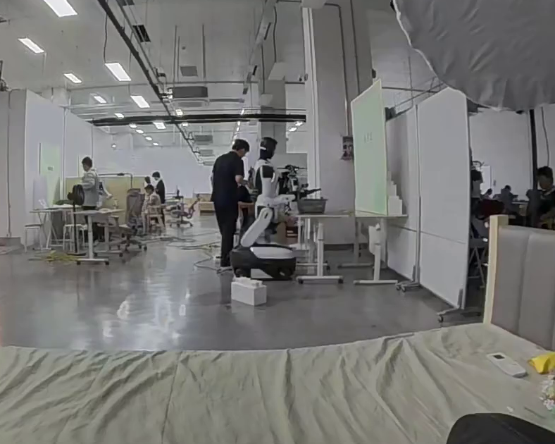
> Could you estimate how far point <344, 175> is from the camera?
610cm
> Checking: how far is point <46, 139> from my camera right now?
668cm
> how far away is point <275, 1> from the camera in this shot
668cm
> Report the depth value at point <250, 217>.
529cm
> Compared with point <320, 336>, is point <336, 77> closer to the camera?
no
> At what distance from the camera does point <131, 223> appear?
621cm
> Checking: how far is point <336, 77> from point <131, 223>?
407cm
